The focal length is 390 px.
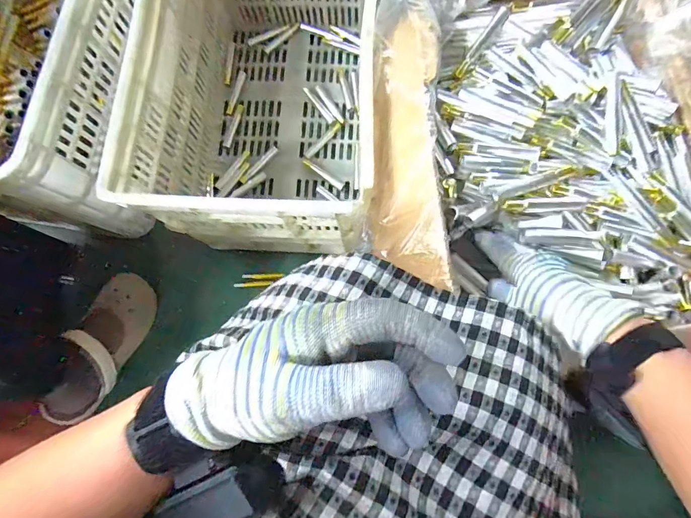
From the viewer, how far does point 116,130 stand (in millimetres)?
445

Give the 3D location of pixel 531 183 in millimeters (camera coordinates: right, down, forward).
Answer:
(196, -80, 408)

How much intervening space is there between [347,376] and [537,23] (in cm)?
48.0

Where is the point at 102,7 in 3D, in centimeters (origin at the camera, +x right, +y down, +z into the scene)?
(-31.6, -32.7, 50.2)

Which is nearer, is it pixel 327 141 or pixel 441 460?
pixel 441 460

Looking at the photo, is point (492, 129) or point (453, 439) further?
point (492, 129)

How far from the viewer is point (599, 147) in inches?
16.66

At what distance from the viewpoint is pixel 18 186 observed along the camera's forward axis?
17.22 inches

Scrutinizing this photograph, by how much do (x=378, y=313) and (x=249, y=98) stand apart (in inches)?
25.02

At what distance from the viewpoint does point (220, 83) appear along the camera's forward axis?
0.703 meters

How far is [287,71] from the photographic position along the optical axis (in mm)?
719

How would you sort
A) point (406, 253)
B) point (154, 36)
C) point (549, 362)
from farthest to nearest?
point (154, 36), point (406, 253), point (549, 362)

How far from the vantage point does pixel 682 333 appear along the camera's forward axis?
37.8cm

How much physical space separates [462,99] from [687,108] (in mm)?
237

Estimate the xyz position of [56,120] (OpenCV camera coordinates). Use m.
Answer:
(-0.348, -0.167, 0.465)

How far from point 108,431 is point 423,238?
0.983 feet

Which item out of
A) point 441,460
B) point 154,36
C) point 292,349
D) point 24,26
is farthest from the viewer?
point 24,26

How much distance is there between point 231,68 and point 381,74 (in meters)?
0.380

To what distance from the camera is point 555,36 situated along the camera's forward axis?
0.451m

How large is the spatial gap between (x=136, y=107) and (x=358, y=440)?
17.97 inches

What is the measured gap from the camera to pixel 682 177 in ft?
1.373

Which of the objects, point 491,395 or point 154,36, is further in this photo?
point 154,36

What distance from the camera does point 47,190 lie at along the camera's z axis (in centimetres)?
47.8
